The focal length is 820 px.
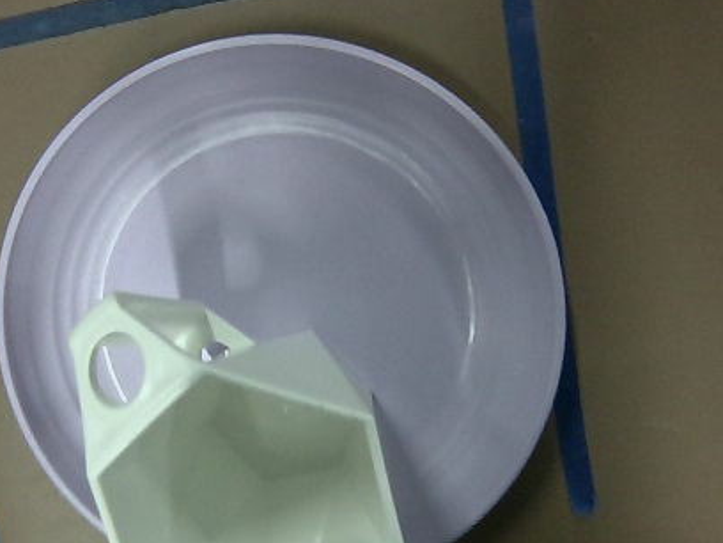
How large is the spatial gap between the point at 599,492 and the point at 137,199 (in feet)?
0.710

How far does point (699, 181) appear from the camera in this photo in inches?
12.38

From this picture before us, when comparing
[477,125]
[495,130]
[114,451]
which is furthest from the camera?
[495,130]

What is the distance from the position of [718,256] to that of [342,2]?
169 millimetres

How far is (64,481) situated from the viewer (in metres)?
0.308

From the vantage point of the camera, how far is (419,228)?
0.311 metres

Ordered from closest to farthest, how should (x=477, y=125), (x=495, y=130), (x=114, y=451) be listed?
(x=114, y=451) → (x=477, y=125) → (x=495, y=130)

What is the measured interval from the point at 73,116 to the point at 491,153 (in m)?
0.158

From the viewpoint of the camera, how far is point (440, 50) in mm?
308

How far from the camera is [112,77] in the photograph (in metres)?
0.310

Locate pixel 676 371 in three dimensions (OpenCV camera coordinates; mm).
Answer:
(122, 39, 324)

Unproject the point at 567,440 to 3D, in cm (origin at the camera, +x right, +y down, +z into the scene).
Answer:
(8.2, 6.7, 32.7)

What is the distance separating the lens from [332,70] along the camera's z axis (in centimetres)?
29.6

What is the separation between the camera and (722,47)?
30.8cm

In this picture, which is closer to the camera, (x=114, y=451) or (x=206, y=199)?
(x=114, y=451)

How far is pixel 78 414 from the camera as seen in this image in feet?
1.024

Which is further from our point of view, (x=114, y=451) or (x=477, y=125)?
(x=477, y=125)

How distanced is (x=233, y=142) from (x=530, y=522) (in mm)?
192

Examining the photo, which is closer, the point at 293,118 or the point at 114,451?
the point at 114,451

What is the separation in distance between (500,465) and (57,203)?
0.632ft

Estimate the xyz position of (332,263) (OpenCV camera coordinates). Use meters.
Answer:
(-0.011, -0.003, 0.315)

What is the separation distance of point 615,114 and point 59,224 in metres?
0.210

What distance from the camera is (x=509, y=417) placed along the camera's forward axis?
0.306m
